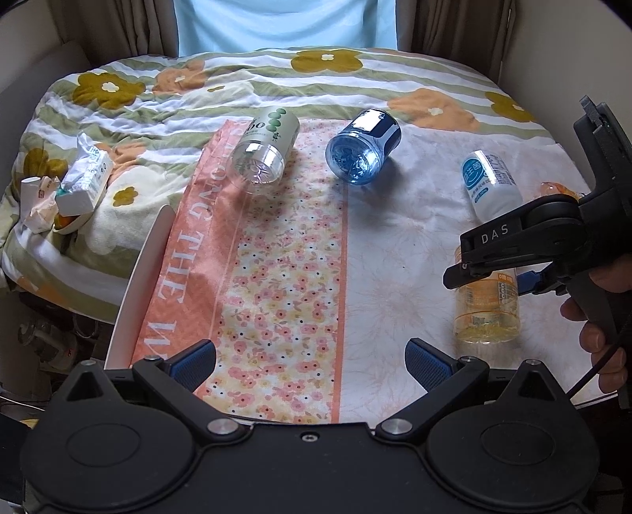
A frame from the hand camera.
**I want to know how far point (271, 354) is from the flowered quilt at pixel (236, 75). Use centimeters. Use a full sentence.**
The estimated distance from the flowered quilt at pixel (236, 75) to point (271, 354) is 100.3 centimetres.

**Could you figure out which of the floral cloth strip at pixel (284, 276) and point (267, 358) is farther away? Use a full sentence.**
Between the floral cloth strip at pixel (284, 276) and point (267, 358), the more distant from the lens is the floral cloth strip at pixel (284, 276).

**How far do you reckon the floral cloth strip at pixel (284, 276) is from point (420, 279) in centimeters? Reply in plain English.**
Straight-line distance, the floral cloth strip at pixel (284, 276) to point (420, 279): 12.8 centimetres.

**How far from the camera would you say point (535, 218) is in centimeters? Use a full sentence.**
From the lens, point (535, 218) is about 13.5 centimetres away.

